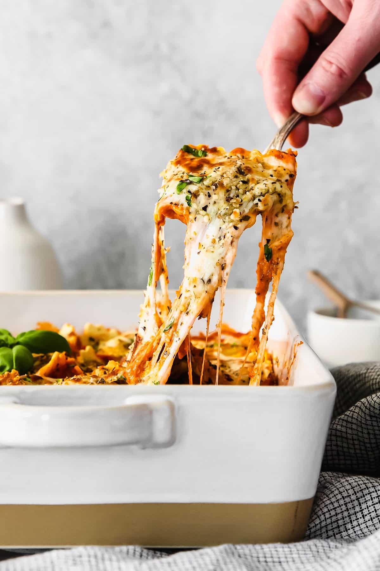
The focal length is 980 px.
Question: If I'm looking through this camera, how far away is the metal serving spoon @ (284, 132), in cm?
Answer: ~66.5cm

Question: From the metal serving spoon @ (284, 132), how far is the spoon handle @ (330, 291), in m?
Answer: ~0.339m

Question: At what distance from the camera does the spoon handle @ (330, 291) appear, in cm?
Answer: ~97.6cm

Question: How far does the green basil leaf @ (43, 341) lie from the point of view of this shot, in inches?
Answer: ~26.1in

